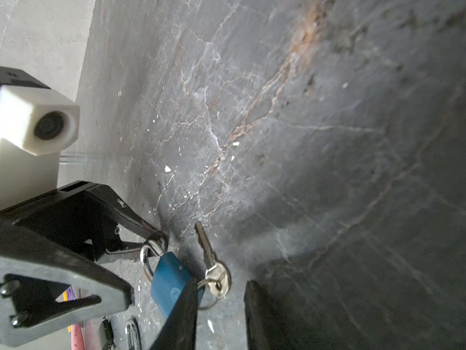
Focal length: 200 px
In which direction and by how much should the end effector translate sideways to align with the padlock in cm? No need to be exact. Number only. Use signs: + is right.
-3
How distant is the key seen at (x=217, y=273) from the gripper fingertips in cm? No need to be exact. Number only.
2
